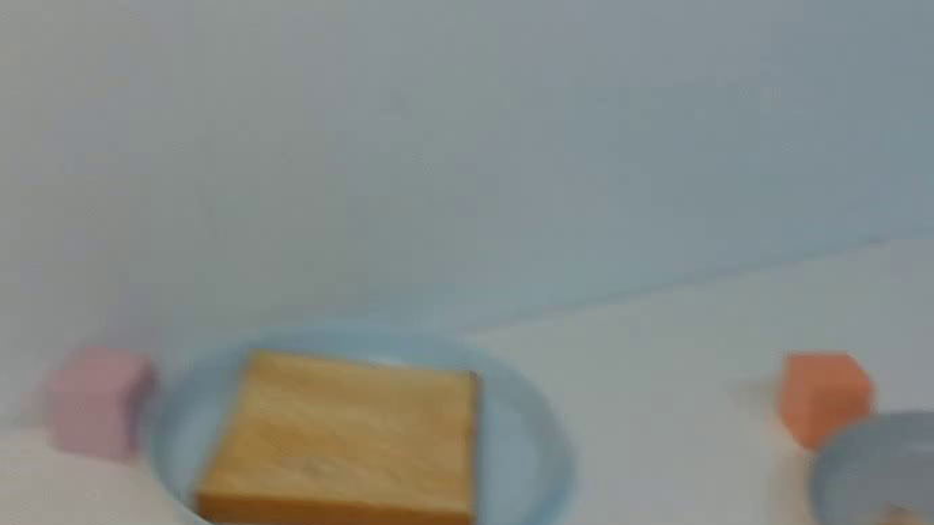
Let me know the depth of the pale blue plate at column 525, row 467.
about 590mm
narrower than 20mm, the pink block at column 95, row 388?
no
What's the camera depth reading for the top slice at column 343, row 456?
about 538mm
Distance of the pink block at column 95, row 388 from the lens?
about 542mm
